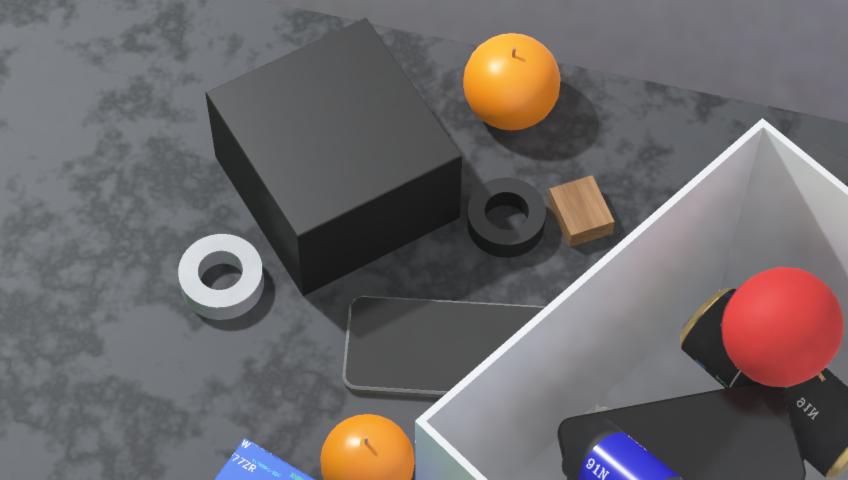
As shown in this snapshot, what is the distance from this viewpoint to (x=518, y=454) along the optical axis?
1.380 m

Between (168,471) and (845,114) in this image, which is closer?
(168,471)

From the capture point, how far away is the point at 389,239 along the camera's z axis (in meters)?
1.482

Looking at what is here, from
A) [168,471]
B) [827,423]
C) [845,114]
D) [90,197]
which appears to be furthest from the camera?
[845,114]

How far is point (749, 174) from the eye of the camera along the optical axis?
134.1 centimetres

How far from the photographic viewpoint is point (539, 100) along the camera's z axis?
59.40 inches

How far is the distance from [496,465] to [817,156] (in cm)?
35.6

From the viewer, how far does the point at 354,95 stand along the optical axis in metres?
1.464

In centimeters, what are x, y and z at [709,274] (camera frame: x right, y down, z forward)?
(19.7, 2.4, 143.1)

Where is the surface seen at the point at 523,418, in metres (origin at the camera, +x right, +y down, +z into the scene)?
(0.064, 0.115, 1.333)

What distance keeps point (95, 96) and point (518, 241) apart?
0.344 metres

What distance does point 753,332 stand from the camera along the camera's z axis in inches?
49.51

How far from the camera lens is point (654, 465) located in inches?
48.41

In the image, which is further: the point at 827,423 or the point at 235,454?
the point at 827,423

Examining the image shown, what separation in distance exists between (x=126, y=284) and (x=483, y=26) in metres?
0.733

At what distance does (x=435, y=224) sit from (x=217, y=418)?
0.213m

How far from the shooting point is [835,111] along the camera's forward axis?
209.4 cm
